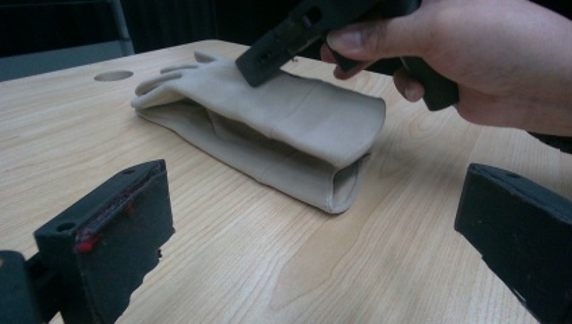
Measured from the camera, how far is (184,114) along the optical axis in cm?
28.1

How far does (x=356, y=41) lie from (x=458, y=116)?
0.657ft

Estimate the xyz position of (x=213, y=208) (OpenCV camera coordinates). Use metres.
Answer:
(-0.047, 0.030, 0.190)

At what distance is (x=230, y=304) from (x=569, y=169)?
0.279 m

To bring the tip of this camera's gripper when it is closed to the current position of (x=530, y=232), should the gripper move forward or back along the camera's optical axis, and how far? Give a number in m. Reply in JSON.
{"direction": "back", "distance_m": 0.045}

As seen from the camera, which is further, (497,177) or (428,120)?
(428,120)

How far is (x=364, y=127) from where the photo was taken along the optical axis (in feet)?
0.649

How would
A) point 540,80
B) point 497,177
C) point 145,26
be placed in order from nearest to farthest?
point 497,177
point 540,80
point 145,26

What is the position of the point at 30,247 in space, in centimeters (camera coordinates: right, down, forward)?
(-14.2, 4.7, 16.1)

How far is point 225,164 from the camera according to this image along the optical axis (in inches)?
9.19

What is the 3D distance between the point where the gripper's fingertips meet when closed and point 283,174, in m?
0.099

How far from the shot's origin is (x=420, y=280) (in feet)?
0.488

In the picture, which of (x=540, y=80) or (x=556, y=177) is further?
(x=556, y=177)

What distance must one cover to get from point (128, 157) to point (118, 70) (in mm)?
260

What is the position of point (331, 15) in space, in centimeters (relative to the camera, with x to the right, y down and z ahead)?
(2.5, -8.0, 16.0)

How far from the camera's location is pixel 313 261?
6.20 inches

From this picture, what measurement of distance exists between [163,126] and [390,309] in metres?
0.243

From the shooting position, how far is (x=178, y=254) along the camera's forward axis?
159 millimetres

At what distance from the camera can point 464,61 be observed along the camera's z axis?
15.7 centimetres

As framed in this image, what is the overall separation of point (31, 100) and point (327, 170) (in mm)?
352

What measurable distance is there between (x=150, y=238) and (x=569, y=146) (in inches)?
9.08

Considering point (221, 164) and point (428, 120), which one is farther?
point (428, 120)

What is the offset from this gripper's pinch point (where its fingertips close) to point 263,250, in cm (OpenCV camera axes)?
(-2.2, 4.2, 5.0)

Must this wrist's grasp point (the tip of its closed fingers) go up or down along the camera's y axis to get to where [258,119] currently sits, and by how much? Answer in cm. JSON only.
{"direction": "up", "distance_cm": 3.8}

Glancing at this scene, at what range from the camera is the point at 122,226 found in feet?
0.218

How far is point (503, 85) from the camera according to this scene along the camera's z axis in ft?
0.519

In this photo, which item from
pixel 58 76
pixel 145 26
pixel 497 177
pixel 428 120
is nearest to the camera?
pixel 497 177
